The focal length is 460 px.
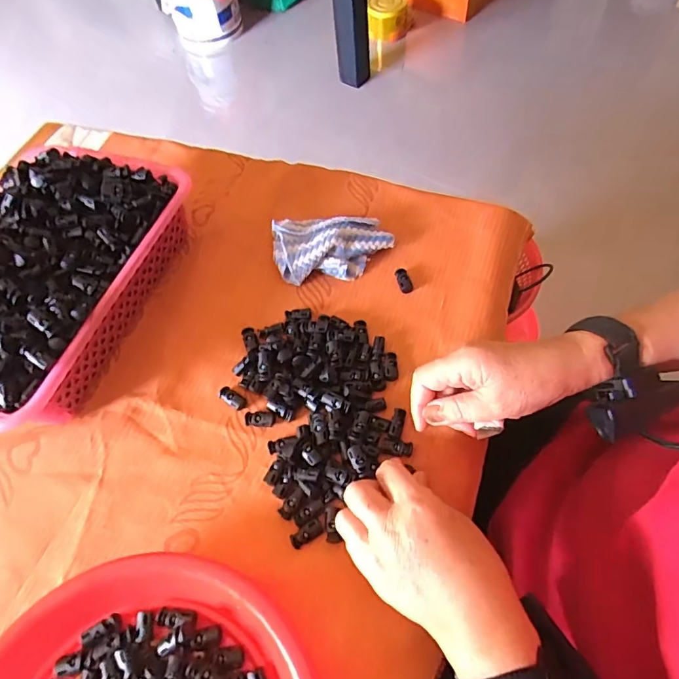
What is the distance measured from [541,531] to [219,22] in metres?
1.79

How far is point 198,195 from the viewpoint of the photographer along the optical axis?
1.915 feet

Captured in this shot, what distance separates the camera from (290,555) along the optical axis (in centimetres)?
36.9

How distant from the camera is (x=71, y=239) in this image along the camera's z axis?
45.4 cm

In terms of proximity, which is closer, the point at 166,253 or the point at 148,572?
the point at 148,572

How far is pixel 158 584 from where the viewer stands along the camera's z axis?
346mm

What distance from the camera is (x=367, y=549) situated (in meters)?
0.32

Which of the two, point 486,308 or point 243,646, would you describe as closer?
point 243,646

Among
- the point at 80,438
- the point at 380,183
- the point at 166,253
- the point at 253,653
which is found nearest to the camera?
the point at 253,653

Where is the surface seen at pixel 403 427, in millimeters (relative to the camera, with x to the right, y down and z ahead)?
(58, 79, 411)

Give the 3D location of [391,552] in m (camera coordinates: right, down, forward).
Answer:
(0.035, 0.143, 0.306)

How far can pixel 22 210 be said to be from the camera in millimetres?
459

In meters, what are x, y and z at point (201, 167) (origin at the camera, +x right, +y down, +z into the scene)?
(-0.177, -0.223, 0.606)

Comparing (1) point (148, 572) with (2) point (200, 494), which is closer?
(1) point (148, 572)

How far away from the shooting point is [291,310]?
48.4 centimetres

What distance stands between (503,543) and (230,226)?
17.63 inches

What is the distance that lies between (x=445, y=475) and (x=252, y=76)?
1.82 metres

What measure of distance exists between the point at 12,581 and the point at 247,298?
12.54 inches

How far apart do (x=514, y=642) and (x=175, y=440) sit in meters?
0.32

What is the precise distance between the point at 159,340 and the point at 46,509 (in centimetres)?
17.8

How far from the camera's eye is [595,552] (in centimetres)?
34.1

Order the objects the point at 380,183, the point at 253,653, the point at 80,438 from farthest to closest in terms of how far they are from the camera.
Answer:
1. the point at 380,183
2. the point at 80,438
3. the point at 253,653

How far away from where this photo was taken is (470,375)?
348 millimetres
